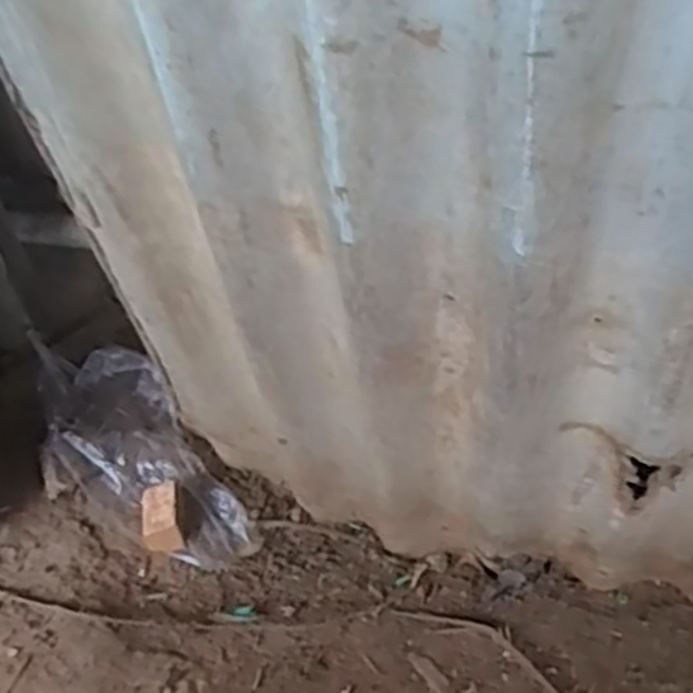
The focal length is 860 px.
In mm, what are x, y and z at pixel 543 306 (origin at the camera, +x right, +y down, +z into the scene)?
(89, -18, 383)

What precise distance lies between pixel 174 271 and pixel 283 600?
28.6cm

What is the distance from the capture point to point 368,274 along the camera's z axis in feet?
1.331

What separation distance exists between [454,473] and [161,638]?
0.253m

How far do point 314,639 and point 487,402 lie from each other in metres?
0.271

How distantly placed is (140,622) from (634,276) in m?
0.455

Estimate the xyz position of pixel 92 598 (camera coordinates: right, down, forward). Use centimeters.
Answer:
(-19.1, 19.0, 65.0)

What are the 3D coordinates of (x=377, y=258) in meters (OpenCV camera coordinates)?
(0.014, -0.041, 0.397)

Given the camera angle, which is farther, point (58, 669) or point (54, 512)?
point (54, 512)

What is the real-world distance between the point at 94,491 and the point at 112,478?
0.059 ft

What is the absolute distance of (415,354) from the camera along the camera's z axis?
461 millimetres

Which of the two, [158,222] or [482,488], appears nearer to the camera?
[158,222]

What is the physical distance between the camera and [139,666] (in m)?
0.617

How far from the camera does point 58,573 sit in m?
0.665

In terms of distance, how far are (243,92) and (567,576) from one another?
1.464ft

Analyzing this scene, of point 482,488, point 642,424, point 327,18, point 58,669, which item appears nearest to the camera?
point 327,18

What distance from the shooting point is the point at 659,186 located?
32.5 cm

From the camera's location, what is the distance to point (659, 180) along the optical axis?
1.061ft

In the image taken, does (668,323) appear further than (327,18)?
Yes

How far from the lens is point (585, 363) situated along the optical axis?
1.408 feet

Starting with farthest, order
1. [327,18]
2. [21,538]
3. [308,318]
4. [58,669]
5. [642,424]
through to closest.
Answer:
[21,538], [58,669], [308,318], [642,424], [327,18]

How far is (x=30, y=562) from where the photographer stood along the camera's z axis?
672mm

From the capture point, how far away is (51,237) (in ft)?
2.663
